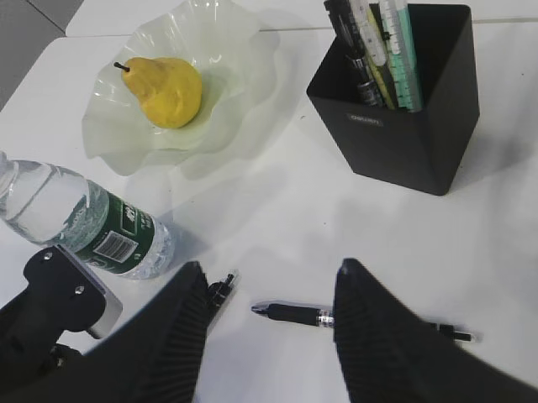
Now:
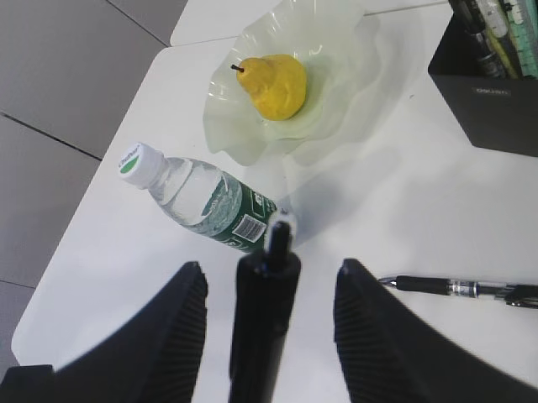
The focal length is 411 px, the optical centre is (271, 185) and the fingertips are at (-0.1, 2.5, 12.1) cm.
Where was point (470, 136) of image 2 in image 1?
[350, 163]
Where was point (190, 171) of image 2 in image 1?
[47, 179]
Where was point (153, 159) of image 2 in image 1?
out of view
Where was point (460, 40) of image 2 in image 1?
[341, 64]
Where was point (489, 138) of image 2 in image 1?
[367, 166]
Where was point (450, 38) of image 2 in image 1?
[331, 61]
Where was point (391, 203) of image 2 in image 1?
[273, 226]
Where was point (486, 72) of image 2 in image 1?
[364, 100]
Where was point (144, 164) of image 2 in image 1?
out of view
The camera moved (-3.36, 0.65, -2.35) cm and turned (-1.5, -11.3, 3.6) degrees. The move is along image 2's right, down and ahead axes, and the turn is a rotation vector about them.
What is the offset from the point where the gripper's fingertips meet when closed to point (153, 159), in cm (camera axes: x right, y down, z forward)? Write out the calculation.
In image 1: out of view, so can't triangulate
Depth by eye ≈ 31.3 cm
Right of the camera = (x - centre x) * depth / focal length = (153 - 271) * 31.3 / 411 = -9.0 cm
Down from the camera = (y - centre y) * depth / focal length = (159 - 185) * 31.3 / 411 = -2.0 cm
Offset = (right, down, depth) - fingertips = (-9.0, -2.0, 31.3) - (-0.1, 2.5, 12.1) = (-8.9, -4.5, 19.2) cm
Would the fingertips close on that exact spot? no
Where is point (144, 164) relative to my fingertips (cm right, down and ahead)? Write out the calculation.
In image 1: out of view, so can't triangulate
Depth by eye ≈ 30.6 cm
Right of the camera = (x - centre x) * depth / focal length = (144 - 271) * 30.6 / 411 = -9.5 cm
Down from the camera = (y - centre y) * depth / focal length = (164 - 185) * 30.6 / 411 = -1.6 cm
Offset = (right, down, depth) - fingertips = (-9.5, -1.6, 30.6) - (-0.1, 2.5, 12.1) = (-9.4, -4.1, 18.5) cm
Would the fingertips close on that exact spot? no
